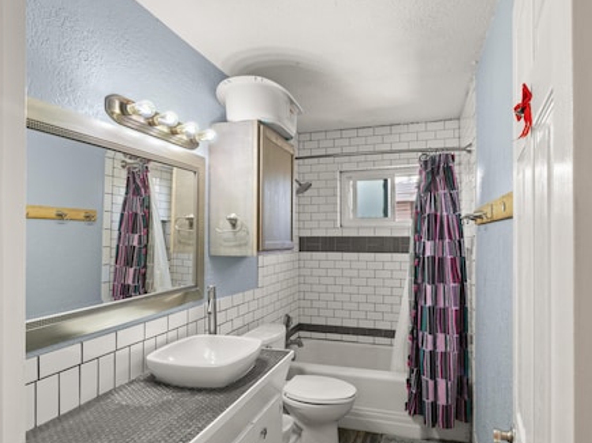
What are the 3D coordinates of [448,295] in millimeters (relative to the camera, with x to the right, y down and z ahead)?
(1076, 527, 2543)

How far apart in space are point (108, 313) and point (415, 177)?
2830 mm

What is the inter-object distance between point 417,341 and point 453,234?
2.73 ft

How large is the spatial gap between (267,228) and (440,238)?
1260 mm

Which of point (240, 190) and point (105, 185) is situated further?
point (240, 190)

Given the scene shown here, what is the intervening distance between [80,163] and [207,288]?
98 cm

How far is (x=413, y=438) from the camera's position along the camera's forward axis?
8.69ft

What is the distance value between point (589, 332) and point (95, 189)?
5.32 feet

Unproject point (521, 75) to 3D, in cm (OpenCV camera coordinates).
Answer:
(51, -33, 83)

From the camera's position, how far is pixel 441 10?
174 centimetres

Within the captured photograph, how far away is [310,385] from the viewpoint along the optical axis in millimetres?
2537

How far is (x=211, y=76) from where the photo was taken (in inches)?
89.2

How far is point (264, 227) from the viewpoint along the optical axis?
221 cm

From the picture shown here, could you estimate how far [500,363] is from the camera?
1.62 metres

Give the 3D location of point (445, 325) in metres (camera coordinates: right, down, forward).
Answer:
(1.06, 0.74, 2.53)

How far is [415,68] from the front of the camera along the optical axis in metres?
2.34

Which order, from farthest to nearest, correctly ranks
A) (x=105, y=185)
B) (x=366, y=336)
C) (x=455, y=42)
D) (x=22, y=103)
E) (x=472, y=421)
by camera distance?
(x=366, y=336) → (x=472, y=421) → (x=455, y=42) → (x=105, y=185) → (x=22, y=103)

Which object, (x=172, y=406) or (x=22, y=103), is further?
(x=172, y=406)

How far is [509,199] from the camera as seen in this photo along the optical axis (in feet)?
4.51

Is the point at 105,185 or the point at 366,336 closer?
the point at 105,185

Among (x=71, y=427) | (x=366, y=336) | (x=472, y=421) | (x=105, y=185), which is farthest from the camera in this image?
(x=366, y=336)

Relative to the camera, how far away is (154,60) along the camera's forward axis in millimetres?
1845

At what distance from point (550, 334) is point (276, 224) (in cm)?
194
